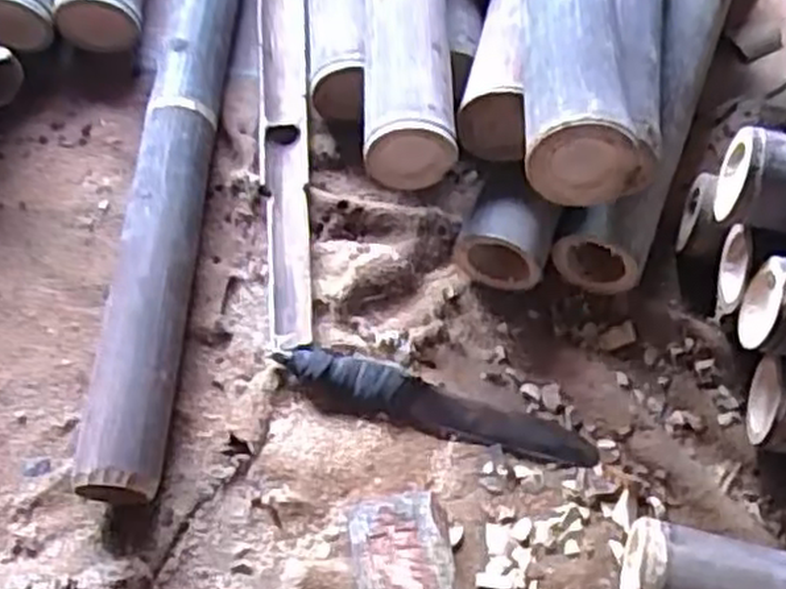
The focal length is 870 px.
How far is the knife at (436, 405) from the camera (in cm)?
70.9
